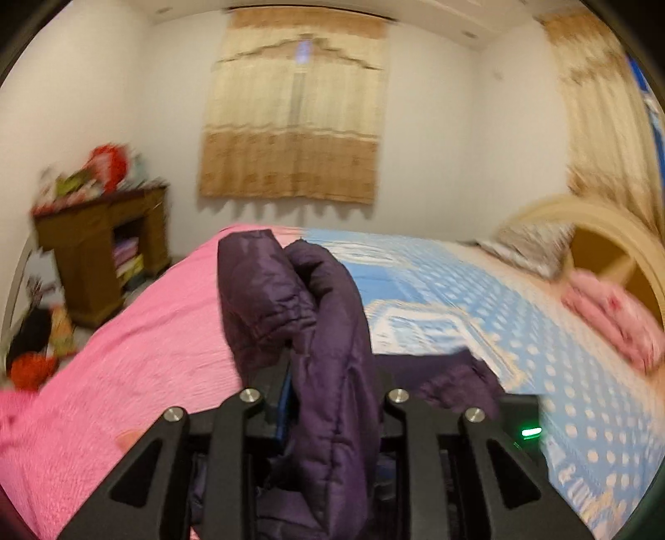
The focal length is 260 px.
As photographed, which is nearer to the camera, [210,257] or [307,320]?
[307,320]

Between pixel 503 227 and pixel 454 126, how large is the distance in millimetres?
1121

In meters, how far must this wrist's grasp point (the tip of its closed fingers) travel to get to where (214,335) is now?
0.34

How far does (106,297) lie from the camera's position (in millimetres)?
1138

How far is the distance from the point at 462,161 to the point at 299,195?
158.7 centimetres

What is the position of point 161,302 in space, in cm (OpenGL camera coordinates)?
(-35.6, -4.0, -47.5)

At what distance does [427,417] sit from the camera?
6.3 centimetres

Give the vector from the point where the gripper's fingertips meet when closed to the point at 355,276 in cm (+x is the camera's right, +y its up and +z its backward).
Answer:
(9.4, 5.8, -63.7)

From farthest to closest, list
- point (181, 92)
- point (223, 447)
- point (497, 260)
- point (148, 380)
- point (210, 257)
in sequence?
point (181, 92), point (497, 260), point (210, 257), point (148, 380), point (223, 447)

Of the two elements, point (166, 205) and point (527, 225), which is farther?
point (166, 205)

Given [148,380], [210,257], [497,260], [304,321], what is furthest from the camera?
[497,260]

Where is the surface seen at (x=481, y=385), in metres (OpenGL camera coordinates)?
(0.207, -0.133, -0.269)

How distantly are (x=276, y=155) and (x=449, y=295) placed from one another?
171.0 centimetres

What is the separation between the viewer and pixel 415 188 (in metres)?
2.06

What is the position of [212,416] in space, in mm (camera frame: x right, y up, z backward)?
(-35, -41, -67)

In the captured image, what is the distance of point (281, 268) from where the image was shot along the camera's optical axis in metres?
0.11

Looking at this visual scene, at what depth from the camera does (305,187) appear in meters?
1.94

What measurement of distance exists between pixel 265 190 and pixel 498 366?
1951 mm

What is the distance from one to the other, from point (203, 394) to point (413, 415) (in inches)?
12.10

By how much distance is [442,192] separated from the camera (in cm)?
208.4

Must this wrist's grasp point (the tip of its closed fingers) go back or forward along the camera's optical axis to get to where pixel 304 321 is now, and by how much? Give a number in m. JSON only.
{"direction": "back", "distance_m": 0.033}

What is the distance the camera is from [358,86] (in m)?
1.63

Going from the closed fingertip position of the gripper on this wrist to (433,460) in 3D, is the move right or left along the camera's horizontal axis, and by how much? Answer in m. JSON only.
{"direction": "right", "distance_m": 0.027}

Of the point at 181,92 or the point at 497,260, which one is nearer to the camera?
the point at 497,260

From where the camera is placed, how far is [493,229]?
5.841 ft

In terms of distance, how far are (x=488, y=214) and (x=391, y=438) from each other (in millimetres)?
2356

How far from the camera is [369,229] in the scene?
7.196 ft
